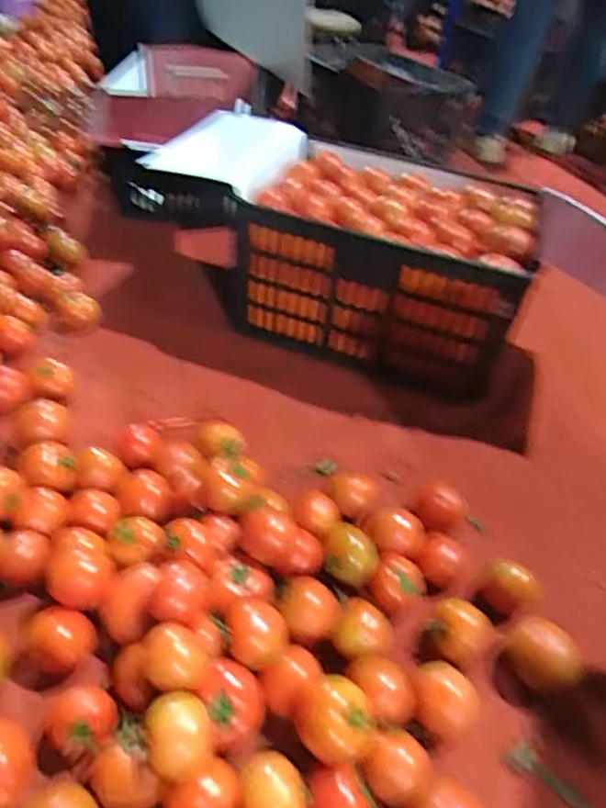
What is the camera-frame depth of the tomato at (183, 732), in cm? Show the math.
Edges: (179, 691), (179, 782)
Real span across the view ≈ 8.0 cm
Span in the image = 782 − 691 = 91 px
Focal length ≈ 550 px
Distance from the camera = focal length × real span ÷ span in the image = 550 × 8.0 ÷ 91 = 48.4 cm
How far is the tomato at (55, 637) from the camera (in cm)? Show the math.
Edges: (23, 641), (97, 641)
Real span across the view ≈ 7.6 cm
Span in the image = 97 − 23 = 74 px
Distance from the camera = focal length × real span ÷ span in the image = 550 × 7.6 ÷ 74 = 56.5 cm
